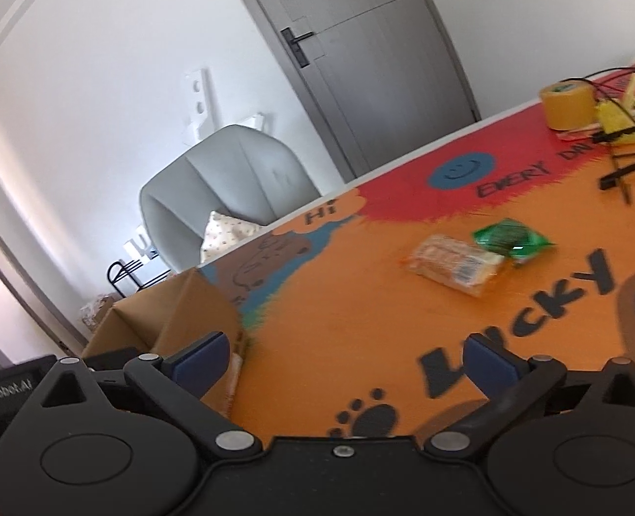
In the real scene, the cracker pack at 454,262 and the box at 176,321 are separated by 236 millimeters, point to point.
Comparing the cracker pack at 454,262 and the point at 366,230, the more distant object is the point at 366,230.
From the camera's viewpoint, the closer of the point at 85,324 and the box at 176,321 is the box at 176,321.
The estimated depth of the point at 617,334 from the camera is 177 millimeters.
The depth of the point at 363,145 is 1945 millimeters.
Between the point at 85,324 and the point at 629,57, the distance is 3226 millimeters.
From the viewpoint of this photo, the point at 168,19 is 1538 millimeters away.
